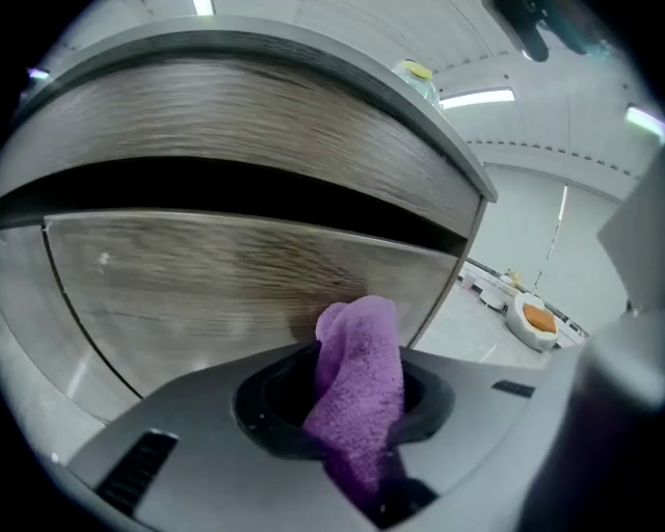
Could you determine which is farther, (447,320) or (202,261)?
(447,320)

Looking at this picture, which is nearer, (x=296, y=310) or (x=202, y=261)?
(x=202, y=261)

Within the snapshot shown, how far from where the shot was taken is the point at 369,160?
0.07 meters

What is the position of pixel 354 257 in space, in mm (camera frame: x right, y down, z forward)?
(13, -6, 107)

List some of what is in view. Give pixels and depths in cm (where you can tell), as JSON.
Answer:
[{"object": "cloth", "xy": [360, 382]}, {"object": "wood-grain cabinet door", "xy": [207, 280], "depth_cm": 6.9}]

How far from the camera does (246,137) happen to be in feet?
0.15

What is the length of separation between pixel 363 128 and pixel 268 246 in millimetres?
76

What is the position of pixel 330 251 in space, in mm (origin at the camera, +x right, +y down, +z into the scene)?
(-3, -8, 90)

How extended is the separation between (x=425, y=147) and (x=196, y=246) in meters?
0.14

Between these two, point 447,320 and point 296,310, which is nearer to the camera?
point 296,310

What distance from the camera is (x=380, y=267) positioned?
4.45 inches

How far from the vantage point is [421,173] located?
0.290 feet

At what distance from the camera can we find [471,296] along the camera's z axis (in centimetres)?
206.4

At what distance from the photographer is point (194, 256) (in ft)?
0.20

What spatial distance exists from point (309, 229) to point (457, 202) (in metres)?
0.14

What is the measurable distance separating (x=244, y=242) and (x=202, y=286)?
0.110 ft

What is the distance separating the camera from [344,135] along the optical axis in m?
0.06

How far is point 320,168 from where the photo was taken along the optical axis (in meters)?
0.07
